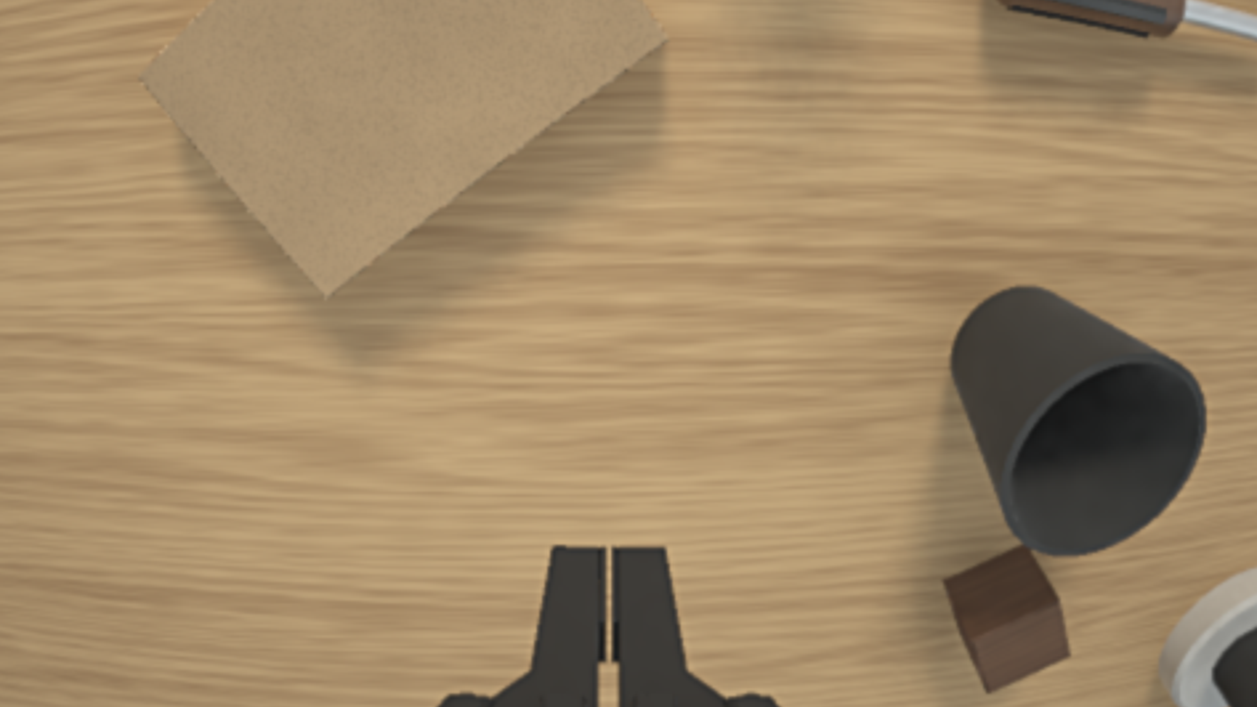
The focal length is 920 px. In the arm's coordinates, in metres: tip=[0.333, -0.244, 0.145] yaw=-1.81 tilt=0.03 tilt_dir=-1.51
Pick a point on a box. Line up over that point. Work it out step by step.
Box: at (402, 41)
Going straight down, the gripper lands at: (598, 283)
Error right in the image ≈ -0.054 m
Error up in the image ≈ 0.084 m
Image right, in the arm's axes = (cos(yaw), sin(yaw)) = (cos(-1.81), sin(-1.81)) = (-0.237, -0.972)
Image up, in the arm's axes = (-sin(yaw), cos(yaw)) = (0.972, -0.237)
Move = error right × image right + error up × image up = -0.054 × (-0.237, -0.972) + 0.084 × (0.972, -0.237) = (0.094, 0.033) m
New position = tip + move = (0.333, -0.244) + (0.094, 0.033) = (0.427, -0.211) m
Length of the move = √(0.094² + 0.033²) = 0.100 m
Lined up before moving (within 0.02 m)? 0.100 ≥ 0.02, so no
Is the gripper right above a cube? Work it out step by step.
Cube: at (1008, 617)
Going straight down, the gripper lands at: (598, 283)
Error right in the image ≈ 0.160 m
Error up in the image ≈ -0.128 m
Image right, in the arm's axes = (cos(yaw), sin(yaw)) = (cos(-1.81), sin(-1.81)) = (-0.237, -0.972)
Image up, in the arm's axes = (-sin(yaw), cos(yaw)) = (0.972, -0.237)
Move = error right × image right + error up × image up = 0.160 × (-0.237, -0.972) + (-0.128) × (0.972, -0.237) = (-0.162, -0.125) m
New position = tip + move = (0.333, -0.244) + (-0.162, -0.125) = (0.171, -0.369) m
Length of the move = √((-0.162)² + (-0.125)²) = 0.205 m
Lined up (within 0.02 m)? 0.205 ≥ 0.02, so no
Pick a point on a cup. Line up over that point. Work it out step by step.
Cup: at (1090, 434)
Going straight down, the gripper lands at: (598, 283)
Error right in the image ≈ 0.173 m
Error up in the image ≈ -0.044 m
Image right, in the arm's axes = (cos(yaw), sin(yaw)) = (cos(-1.81), sin(-1.81)) = (-0.237, -0.972)
Image up, in the arm's axes = (-sin(yaw), cos(yaw)) = (0.972, -0.237)
Move = error right × image right + error up × image up = 0.173 × (-0.237, -0.972) + (-0.044) × (0.972, -0.237) = (-0.084, -0.158) m
New position = tip + move = (0.333, -0.244) + (-0.084, -0.158) = (0.249, -0.402) m
Length of the move = √((-0.084)² + (-0.158)²) = 0.179 m
Lined up before moving (within 0.02 m)? 0.179 ≥ 0.02, so no
